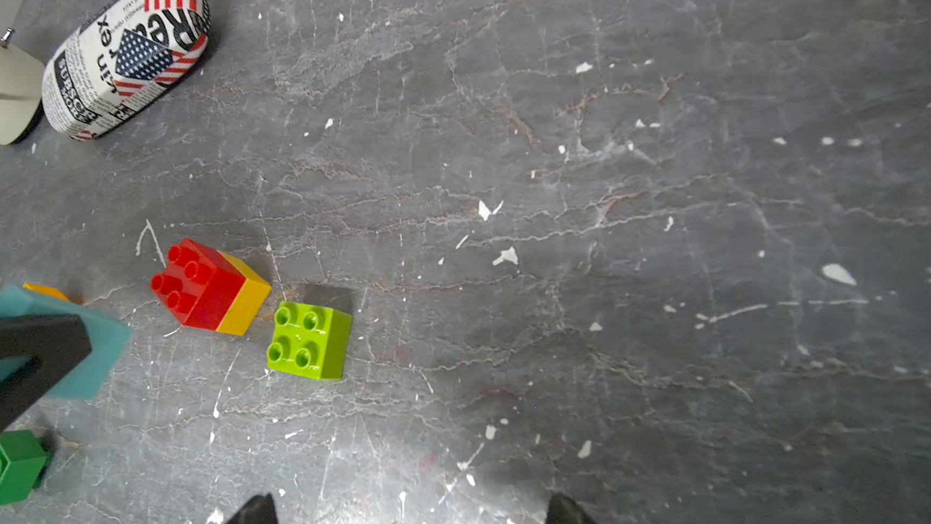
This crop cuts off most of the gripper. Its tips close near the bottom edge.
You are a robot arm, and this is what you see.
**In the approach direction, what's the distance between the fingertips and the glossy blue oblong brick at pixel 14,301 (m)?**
About 0.047 m.

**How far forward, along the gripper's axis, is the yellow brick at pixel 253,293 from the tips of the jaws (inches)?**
About 4.7 in.

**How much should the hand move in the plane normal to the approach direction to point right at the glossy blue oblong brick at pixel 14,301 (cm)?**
Left 13.8 cm and up 3.4 cm.

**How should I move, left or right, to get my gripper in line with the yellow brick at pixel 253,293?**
Left.

